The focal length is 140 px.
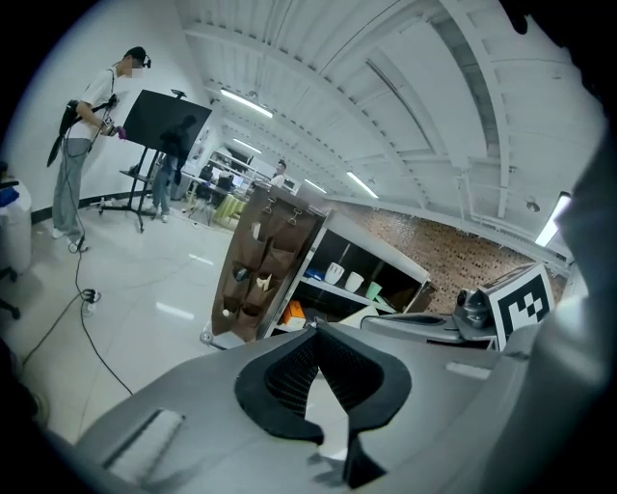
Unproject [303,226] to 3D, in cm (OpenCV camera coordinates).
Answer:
(-2.8, -8.5, 55.9)

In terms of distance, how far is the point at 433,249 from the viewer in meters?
2.60

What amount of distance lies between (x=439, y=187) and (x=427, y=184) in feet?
0.83

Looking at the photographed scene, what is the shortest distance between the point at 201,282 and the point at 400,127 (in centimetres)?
306.9

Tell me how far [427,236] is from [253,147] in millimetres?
5369

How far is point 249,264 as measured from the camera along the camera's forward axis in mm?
561

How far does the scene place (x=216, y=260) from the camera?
1.64 m

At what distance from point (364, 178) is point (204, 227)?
3.85 metres

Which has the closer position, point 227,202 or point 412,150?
point 412,150

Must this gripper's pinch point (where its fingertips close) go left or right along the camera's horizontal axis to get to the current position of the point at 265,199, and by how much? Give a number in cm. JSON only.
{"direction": "left", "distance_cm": 17.0}

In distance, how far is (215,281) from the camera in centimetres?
128.6

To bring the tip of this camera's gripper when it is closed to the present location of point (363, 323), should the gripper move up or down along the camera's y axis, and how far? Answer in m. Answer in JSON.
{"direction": "down", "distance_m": 0.030}

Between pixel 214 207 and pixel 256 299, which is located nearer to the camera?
pixel 256 299

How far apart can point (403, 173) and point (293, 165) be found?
3.13 metres

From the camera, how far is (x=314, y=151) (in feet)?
11.40

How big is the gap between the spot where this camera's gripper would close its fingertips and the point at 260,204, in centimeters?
49.1

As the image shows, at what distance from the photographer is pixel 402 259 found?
0.65 meters

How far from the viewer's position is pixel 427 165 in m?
1.87

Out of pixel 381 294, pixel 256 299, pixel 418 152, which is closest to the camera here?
pixel 256 299

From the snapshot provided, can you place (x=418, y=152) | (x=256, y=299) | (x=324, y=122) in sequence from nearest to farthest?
(x=256, y=299) < (x=418, y=152) < (x=324, y=122)

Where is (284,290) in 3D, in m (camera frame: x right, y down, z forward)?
(-0.115, 0.193, 0.637)

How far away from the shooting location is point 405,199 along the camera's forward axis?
10.588ft

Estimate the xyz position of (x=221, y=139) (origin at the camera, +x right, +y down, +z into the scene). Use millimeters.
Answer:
(-2753, -3366, 3462)

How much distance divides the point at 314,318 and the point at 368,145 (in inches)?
115.23

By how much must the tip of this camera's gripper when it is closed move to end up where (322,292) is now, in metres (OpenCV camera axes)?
(0.087, 0.299, 1.006)

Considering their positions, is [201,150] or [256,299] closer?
[256,299]

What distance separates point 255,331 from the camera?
2.300 feet
